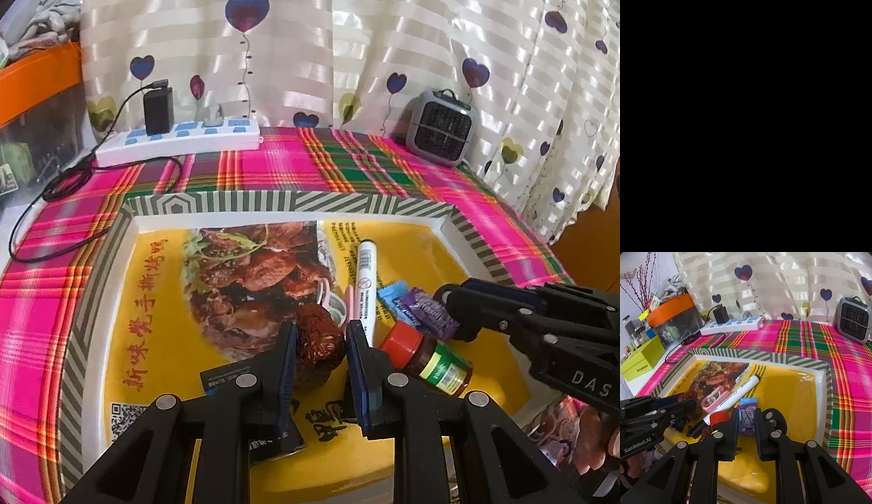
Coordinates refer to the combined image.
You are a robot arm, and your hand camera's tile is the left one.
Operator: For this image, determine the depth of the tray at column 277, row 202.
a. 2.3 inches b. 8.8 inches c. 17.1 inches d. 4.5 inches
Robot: b
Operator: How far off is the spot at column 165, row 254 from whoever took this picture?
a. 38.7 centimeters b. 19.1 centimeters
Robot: b
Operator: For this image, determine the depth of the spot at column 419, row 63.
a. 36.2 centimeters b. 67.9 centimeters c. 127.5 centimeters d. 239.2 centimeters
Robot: a
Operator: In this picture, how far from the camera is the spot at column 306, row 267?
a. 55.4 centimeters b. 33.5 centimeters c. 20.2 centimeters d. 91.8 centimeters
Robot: c
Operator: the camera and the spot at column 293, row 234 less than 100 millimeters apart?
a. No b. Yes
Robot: a
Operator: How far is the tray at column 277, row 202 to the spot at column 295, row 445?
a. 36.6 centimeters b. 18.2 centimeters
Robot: b
